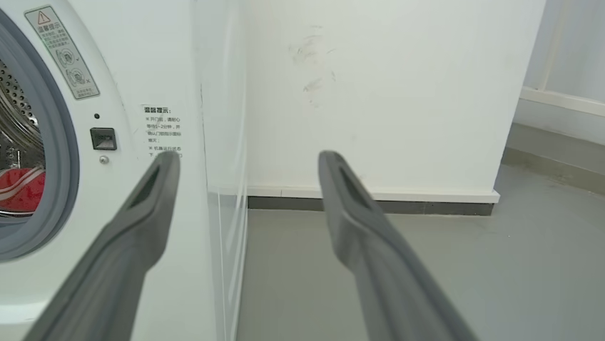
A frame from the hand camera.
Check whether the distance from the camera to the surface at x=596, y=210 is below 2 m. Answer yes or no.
Yes.
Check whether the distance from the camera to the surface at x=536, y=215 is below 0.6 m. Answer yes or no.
No.
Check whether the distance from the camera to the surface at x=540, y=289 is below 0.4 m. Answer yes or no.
No.
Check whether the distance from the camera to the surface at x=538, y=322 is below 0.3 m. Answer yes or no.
No.
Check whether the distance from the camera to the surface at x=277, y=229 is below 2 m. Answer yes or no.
Yes.
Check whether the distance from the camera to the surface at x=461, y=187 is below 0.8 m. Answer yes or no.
No.
